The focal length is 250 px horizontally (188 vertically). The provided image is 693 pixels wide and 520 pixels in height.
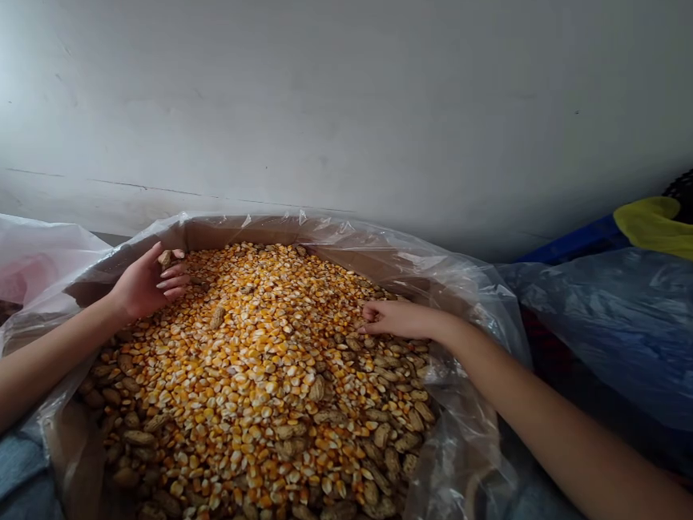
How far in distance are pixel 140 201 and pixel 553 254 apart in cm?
66.6

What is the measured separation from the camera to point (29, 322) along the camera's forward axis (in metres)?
0.167

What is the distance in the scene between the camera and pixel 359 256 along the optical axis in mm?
450

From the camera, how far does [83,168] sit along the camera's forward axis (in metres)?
0.283

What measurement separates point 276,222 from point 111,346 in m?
0.307

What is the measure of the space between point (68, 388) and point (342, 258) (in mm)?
404

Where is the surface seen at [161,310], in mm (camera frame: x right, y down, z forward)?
(-245, 97, 290)

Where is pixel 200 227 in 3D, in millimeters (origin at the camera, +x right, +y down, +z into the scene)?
(-208, -63, 326)

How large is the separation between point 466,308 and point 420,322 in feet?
0.237

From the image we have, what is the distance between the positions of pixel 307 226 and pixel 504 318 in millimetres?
277

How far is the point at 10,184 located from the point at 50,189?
8.8 cm

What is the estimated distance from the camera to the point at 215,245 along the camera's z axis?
0.392 m

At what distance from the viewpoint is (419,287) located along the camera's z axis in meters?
0.447

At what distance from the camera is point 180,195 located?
0.362 meters

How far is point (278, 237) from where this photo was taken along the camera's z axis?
41.7cm

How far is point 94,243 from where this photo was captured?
0.281m

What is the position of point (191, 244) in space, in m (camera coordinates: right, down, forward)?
(-0.244, -0.033, 0.356)

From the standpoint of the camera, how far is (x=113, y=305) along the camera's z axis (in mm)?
206
